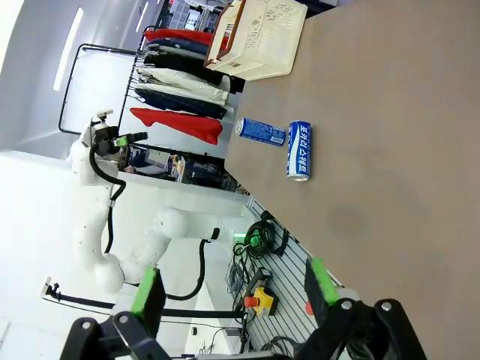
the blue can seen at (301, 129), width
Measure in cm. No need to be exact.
5 cm
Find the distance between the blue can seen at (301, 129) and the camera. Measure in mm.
595 mm
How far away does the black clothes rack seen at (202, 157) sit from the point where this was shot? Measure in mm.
3176 mm
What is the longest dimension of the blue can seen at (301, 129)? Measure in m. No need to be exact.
0.14 m
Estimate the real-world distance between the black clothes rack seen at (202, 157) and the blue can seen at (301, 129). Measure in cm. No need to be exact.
265 cm
